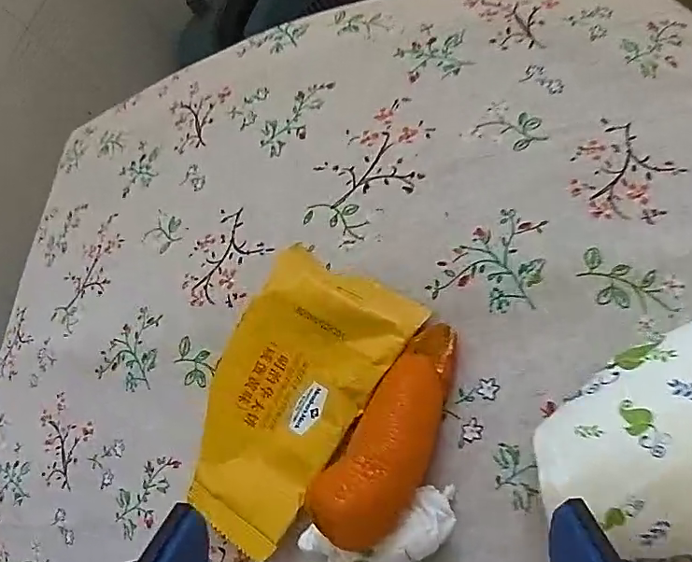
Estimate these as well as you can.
between the spot at pixel (85, 251) and the spot at pixel (416, 209) which is further from camera
Reply in plain English. -> The spot at pixel (85, 251), it's more distant.
depth from camera for the spot at pixel (385, 76)
Reply in plain English. -> Depth: 301 millimeters.
Estimate the distance between the camera and the spot at pixel (457, 256). Reply in plain English. -> Looks like 247 millimeters.
What's the length of the vector from the spot at pixel (385, 76) to the spot at pixel (31, 205)? Reply in plain English. -> Approximately 453 millimeters.
If you stretched a string from the spot at pixel (85, 251) straight to the spot at pixel (293, 529), how long would it be? Reply in plain English. -> About 242 millimeters, straight-line.
Which one is deeper in the image, the spot at pixel (88, 528) or the spot at pixel (293, 529)? Reply in plain English. -> The spot at pixel (88, 528), by depth.
Distance, the spot at pixel (88, 528) to the spot at pixel (416, 209)? Reply in plain English. -> Looks like 246 millimeters.
